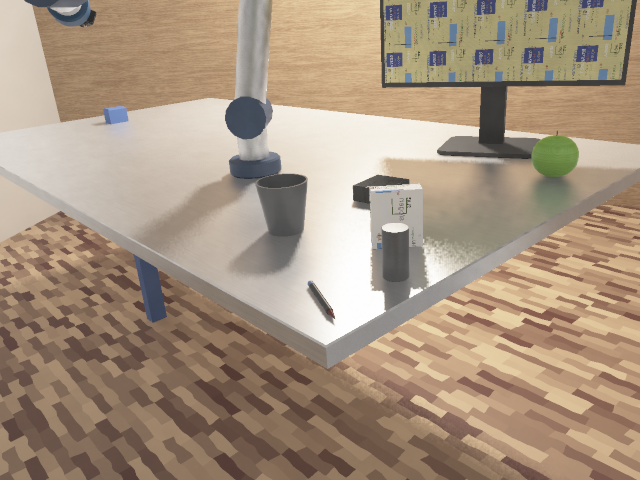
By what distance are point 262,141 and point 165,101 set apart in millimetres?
2687

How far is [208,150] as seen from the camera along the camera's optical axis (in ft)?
4.886

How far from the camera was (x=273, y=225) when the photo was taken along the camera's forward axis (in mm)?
863

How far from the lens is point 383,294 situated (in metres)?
0.670

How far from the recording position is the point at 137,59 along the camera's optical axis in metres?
3.564

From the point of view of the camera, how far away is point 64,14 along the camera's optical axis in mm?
1013

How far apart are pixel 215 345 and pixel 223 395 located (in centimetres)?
32.0

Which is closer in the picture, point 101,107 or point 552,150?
point 552,150

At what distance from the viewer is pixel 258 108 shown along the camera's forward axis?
1143mm

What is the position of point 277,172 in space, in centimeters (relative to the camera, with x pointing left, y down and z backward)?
(9.4, -14.9, -122.0)

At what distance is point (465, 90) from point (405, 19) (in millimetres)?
2067

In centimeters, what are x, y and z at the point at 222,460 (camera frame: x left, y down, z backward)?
(27.8, 62.8, -157.3)

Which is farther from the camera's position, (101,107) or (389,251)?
(101,107)

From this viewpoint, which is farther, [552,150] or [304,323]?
[552,150]

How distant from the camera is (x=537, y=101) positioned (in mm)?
3144

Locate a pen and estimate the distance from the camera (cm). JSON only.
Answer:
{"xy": [321, 299], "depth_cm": 65.2}

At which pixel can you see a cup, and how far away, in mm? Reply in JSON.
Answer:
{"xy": [283, 203], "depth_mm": 838}

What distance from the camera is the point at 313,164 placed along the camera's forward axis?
1.275 m

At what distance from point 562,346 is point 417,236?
1.447 meters
